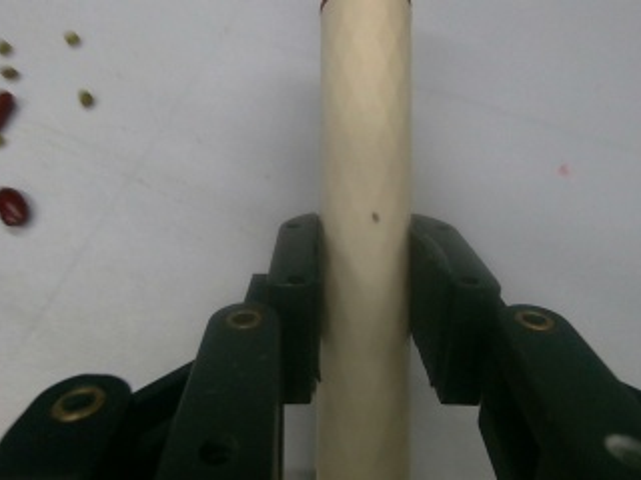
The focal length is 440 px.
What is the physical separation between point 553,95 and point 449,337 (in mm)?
128

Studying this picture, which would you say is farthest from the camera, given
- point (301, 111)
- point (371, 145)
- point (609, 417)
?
point (301, 111)

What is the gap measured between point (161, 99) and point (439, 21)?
0.113 m

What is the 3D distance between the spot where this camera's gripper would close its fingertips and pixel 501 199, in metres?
0.061

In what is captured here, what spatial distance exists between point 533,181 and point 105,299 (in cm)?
14.1

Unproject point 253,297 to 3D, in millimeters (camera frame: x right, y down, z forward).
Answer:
(-13, 11, 84)

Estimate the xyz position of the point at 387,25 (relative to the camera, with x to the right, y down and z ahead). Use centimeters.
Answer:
(1.4, -4.5, 9.0)

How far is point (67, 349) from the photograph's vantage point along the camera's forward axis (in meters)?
0.124

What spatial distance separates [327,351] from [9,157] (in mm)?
133

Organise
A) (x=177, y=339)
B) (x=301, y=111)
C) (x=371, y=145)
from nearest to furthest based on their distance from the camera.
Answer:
(x=371, y=145)
(x=177, y=339)
(x=301, y=111)

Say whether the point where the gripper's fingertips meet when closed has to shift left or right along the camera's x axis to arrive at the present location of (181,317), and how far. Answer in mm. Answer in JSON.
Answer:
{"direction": "left", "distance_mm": 51}

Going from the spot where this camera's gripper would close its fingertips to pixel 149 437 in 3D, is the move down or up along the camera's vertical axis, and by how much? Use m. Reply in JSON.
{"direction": "down", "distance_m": 0.023}

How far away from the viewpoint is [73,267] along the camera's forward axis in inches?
5.24

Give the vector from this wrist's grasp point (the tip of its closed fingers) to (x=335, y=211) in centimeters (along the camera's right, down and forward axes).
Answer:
(-0.8, -1.3, -2.1)

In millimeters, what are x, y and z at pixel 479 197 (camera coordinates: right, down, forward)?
(53, -14, 143)

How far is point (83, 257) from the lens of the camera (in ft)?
0.441

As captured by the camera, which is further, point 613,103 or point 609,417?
point 613,103

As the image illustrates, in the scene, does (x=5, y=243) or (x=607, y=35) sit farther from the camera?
(x=607, y=35)

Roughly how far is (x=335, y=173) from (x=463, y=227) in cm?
6.4

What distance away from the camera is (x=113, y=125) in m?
0.154

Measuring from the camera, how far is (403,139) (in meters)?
0.092

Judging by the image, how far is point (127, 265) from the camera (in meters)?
0.133

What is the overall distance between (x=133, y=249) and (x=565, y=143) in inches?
5.89

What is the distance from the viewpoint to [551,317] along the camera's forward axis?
71mm

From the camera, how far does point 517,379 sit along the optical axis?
62mm

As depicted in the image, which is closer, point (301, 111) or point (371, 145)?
point (371, 145)

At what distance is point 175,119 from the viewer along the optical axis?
15.5 cm
